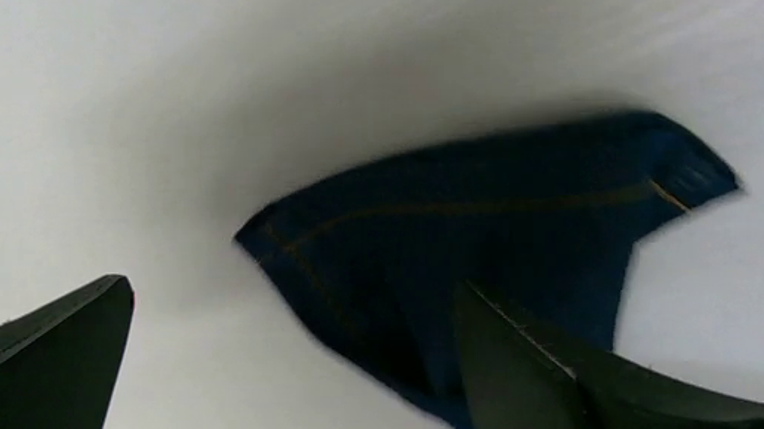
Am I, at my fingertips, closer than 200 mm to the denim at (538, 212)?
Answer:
Yes.
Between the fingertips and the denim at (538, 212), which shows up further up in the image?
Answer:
The denim at (538, 212).
